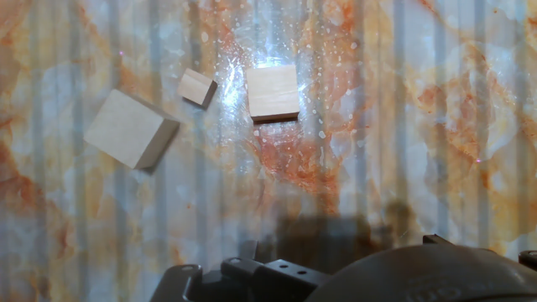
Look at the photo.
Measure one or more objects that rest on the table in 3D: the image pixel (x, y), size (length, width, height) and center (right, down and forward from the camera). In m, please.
- wooden block: [134, 132], [0.063, 0.062, 0.062], [-0.135, -0.023, 0.400] m
- wooden block: [194, 86], [0.034, 0.029, 0.030], [-0.076, -0.067, 0.414] m

